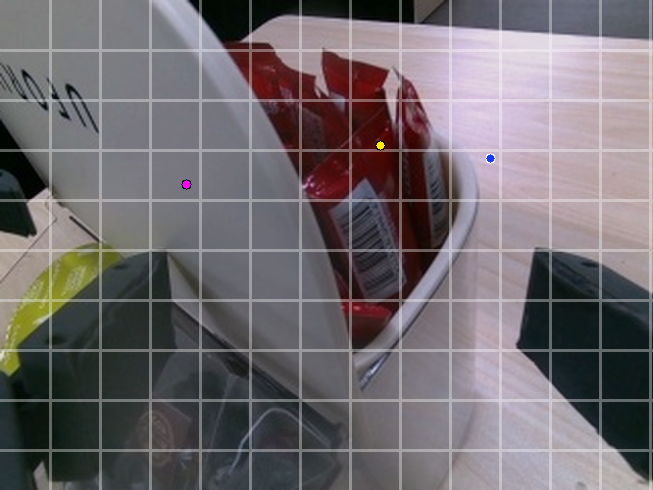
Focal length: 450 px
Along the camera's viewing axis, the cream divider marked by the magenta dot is 7.2 centimetres out.
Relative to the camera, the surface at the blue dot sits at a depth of 30.6 centimetres.
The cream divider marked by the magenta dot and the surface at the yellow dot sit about 4.6 centimetres from each other.
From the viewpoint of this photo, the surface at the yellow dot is 9.9 centimetres away.
